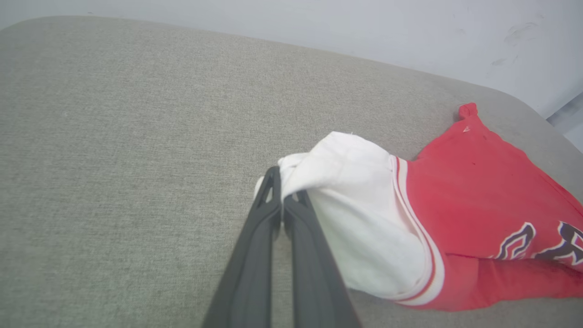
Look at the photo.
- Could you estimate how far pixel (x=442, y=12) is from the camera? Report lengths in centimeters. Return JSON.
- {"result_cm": 54.7}
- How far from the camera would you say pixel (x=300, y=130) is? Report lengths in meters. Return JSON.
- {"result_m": 0.247}
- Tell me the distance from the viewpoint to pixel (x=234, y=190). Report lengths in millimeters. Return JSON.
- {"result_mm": 188}
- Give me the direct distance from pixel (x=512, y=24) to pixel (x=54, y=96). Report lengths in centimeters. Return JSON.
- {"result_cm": 97.2}
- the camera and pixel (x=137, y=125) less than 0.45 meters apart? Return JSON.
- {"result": true}
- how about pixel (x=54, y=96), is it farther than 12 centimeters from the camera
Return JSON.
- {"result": true}
